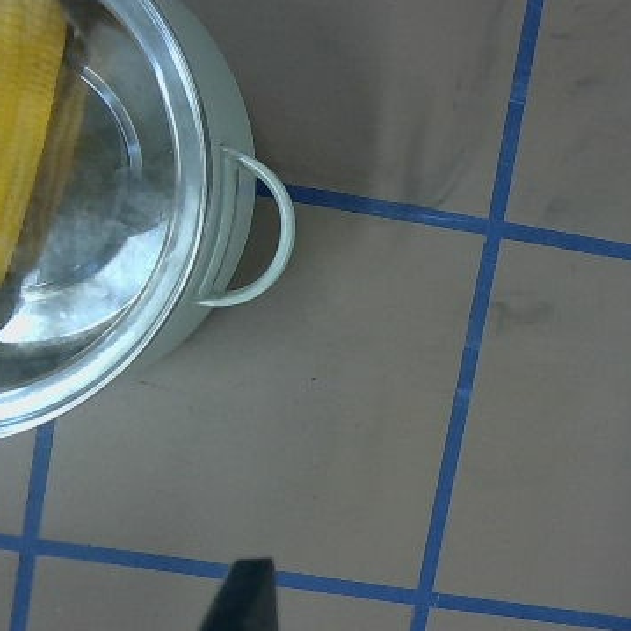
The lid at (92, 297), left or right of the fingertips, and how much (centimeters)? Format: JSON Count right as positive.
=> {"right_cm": -17.8}
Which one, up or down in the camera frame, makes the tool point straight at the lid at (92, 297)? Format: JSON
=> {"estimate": "up"}
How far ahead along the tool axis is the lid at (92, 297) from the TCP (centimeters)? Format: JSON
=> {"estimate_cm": 24.1}
